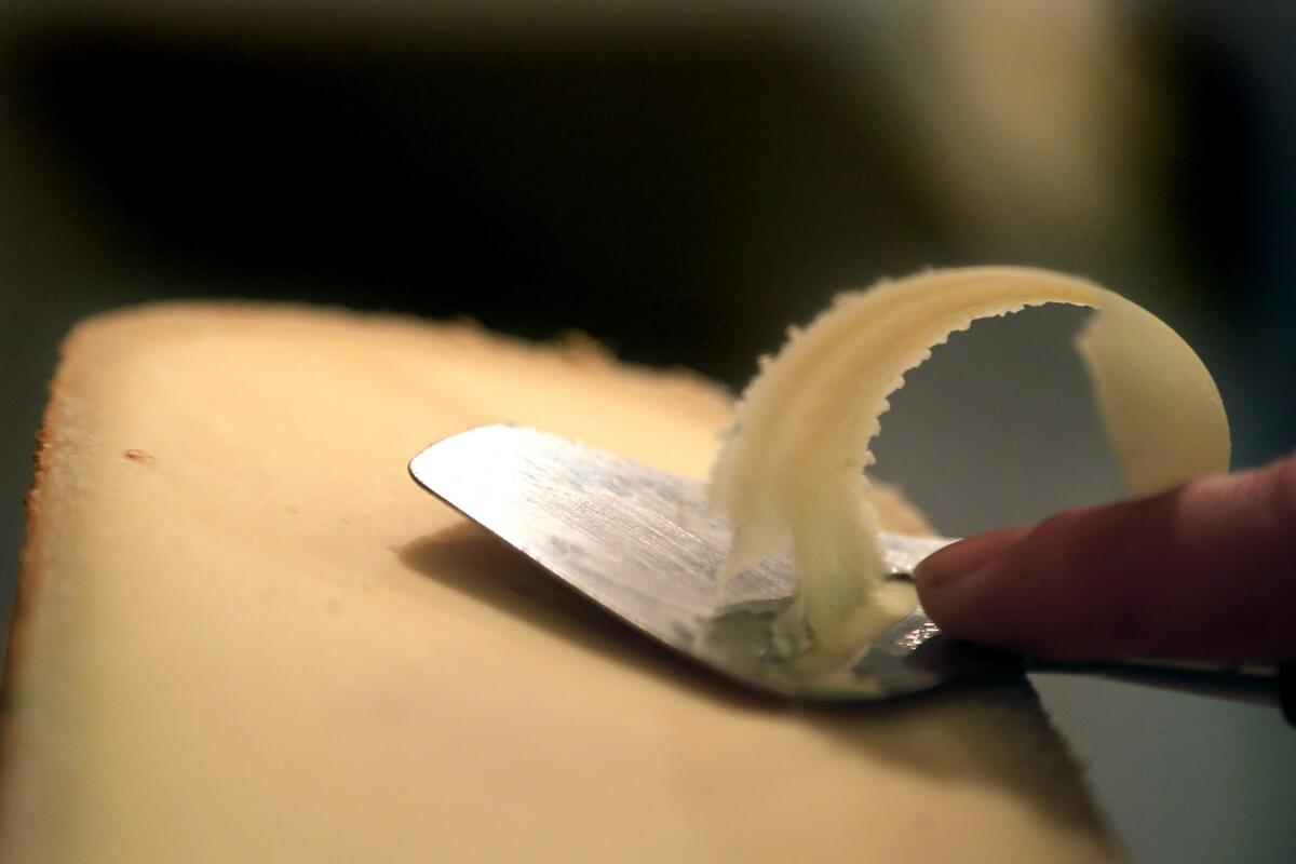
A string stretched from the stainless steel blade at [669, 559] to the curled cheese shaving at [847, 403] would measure 2.4 centimetres.
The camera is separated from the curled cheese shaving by 17.0 centimetres.
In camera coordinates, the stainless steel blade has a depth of 16.9 centimetres.
